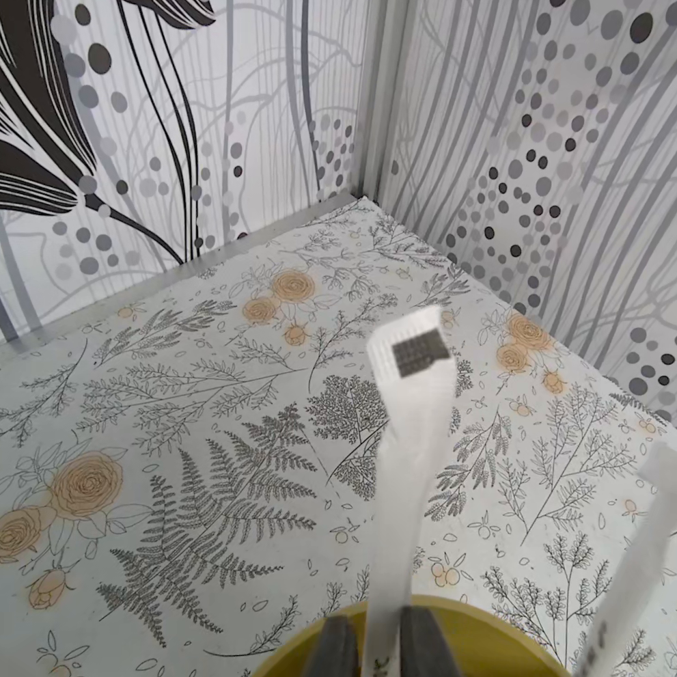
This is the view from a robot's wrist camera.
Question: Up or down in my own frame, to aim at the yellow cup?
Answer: I'd say down.

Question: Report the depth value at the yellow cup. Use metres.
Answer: Estimated at 0.122 m.

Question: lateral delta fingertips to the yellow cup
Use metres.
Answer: Should be 0.038 m right.

